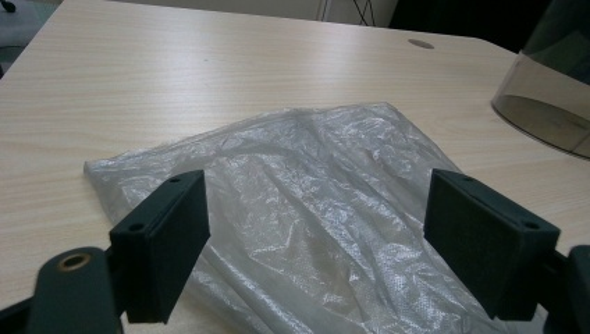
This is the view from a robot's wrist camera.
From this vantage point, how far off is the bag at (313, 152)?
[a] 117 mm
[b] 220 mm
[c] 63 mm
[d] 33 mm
[b] 220 mm

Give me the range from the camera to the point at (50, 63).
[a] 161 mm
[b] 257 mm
[b] 257 mm

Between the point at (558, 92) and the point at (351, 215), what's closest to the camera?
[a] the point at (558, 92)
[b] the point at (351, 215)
[b] the point at (351, 215)

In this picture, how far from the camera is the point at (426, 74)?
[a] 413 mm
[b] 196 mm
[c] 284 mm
[a] 413 mm

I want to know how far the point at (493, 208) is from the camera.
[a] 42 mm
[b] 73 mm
[b] 73 mm

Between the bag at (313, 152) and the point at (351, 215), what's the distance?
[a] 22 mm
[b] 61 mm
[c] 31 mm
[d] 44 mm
[b] 61 mm

